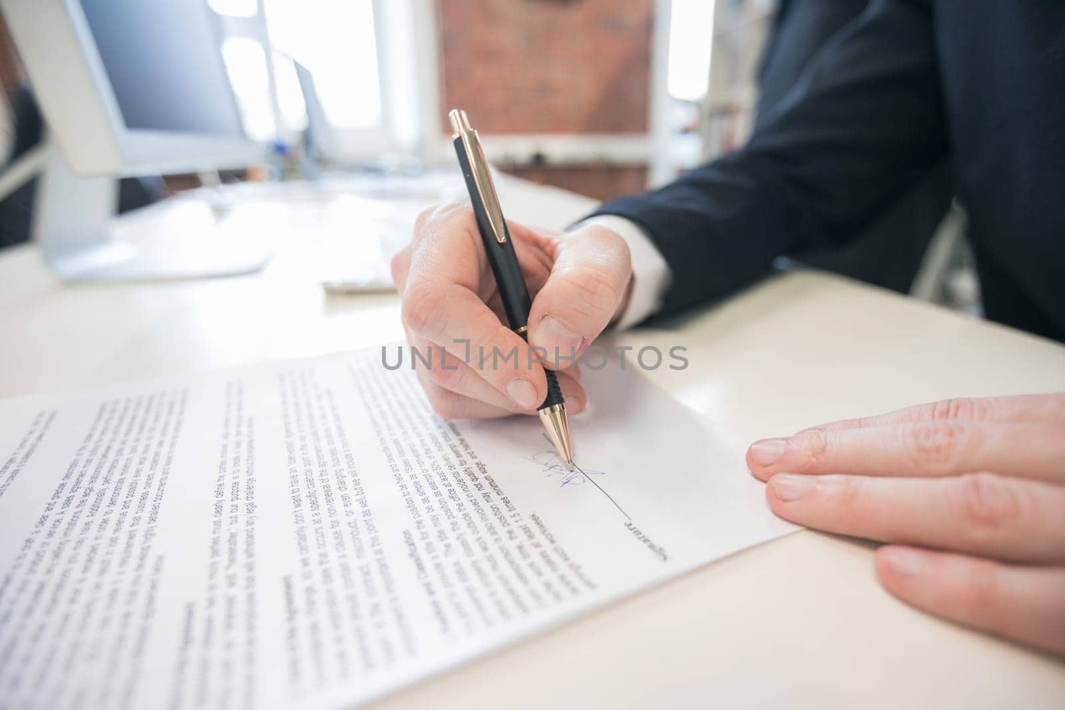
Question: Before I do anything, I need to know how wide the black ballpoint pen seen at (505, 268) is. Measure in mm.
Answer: The width across the black ballpoint pen seen at (505, 268) works out to 9 mm.

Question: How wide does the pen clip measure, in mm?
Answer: The breadth of the pen clip is about 6 mm.

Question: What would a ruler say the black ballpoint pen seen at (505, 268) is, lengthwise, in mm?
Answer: The length of the black ballpoint pen seen at (505, 268) is about 132 mm.

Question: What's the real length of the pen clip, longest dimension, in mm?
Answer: Measured along its longest side, the pen clip is about 51 mm.

